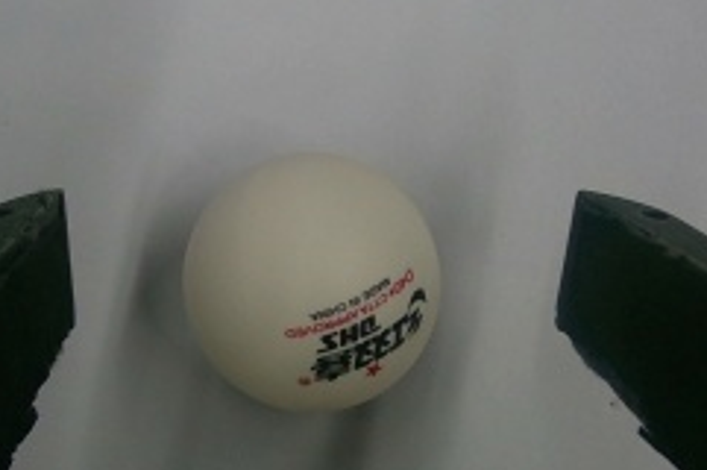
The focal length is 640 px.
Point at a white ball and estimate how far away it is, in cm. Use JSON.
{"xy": [312, 280], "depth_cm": 8.6}
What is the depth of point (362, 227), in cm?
8.9
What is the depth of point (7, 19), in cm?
13.1
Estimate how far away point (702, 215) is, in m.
0.13
